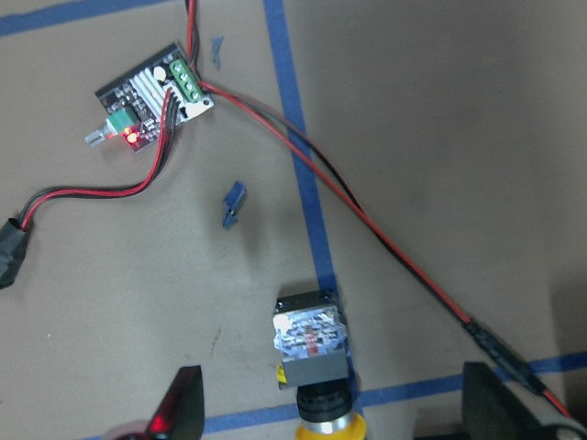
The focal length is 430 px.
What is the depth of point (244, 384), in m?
0.248
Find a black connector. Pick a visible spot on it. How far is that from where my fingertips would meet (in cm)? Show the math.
Where the fingertips would meet: at (329, 374), depth ≈ 16.0 cm
Black connector: at (13, 238), depth ≈ 22.3 cm
Ahead = object depth − fingertip depth = 22.3 − 16.0 = 6.3 cm
Right of the fingertips ≈ -16.1 cm
Down from the fingertips ≈ -4.8 cm
Distance = √(ahead² + right² + down²) = √(6.3² + (-16.1)² + (-4.8)²) = 17.9 cm
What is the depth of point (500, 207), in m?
0.232
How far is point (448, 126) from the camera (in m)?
0.226
